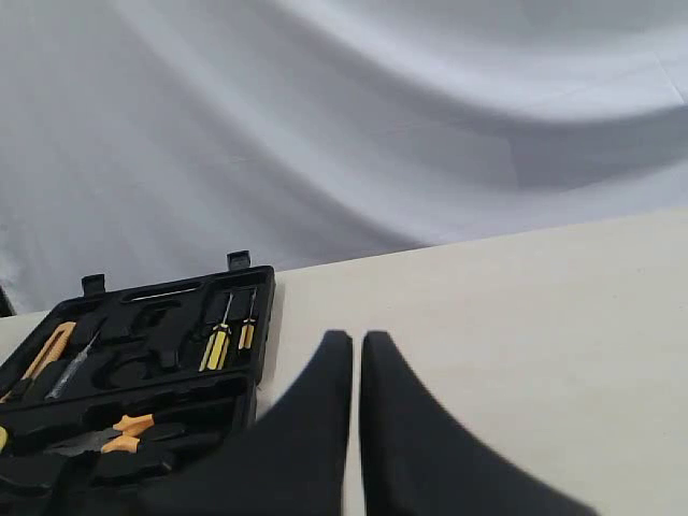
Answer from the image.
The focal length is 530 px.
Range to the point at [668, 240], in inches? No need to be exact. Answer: I'd say 24 in.
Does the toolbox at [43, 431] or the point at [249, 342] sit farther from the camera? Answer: The point at [249, 342], it's more distant.
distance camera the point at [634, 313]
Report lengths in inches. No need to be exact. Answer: About 19 in from the camera.
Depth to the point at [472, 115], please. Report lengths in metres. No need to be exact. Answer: Approximately 0.90 m.
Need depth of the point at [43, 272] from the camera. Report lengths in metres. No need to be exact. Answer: Close to 1.10 m.
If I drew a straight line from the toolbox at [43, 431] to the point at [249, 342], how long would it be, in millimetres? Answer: roughly 183 mm
